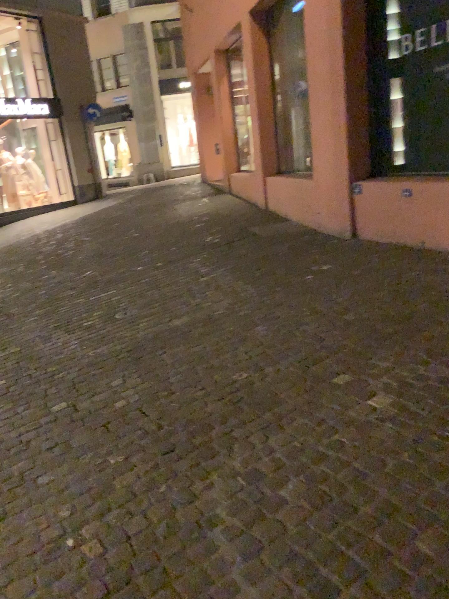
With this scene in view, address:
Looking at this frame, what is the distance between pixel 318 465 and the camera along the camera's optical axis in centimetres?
209

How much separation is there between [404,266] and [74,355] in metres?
2.96

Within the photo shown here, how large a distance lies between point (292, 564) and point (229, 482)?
0.52 m

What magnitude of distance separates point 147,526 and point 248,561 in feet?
1.52

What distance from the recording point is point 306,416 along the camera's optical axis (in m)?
2.48

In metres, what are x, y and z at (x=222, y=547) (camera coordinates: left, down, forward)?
(0.00, 0.90, 1.76)

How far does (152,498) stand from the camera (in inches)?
82.6

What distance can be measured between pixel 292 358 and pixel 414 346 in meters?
0.73

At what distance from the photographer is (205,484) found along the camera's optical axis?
2.12 m

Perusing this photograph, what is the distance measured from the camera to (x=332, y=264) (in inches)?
195

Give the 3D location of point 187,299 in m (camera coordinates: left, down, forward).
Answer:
(0.35, 0.06, 4.77)

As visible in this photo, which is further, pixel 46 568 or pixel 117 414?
pixel 117 414

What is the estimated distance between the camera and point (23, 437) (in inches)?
111

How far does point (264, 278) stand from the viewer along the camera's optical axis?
4.95 m

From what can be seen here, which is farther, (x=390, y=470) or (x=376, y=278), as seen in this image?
(x=376, y=278)

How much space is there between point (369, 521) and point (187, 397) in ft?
4.55

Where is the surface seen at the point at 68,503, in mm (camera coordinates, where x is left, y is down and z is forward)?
(684, 923, 2174)

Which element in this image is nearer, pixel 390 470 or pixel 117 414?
pixel 390 470

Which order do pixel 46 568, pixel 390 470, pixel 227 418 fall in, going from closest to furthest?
pixel 46 568 < pixel 390 470 < pixel 227 418

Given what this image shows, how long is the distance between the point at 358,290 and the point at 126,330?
1992 mm

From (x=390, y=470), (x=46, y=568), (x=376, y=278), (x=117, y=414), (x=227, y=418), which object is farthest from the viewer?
(x=376, y=278)

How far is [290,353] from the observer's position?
127 inches

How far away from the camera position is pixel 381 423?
2.29 metres
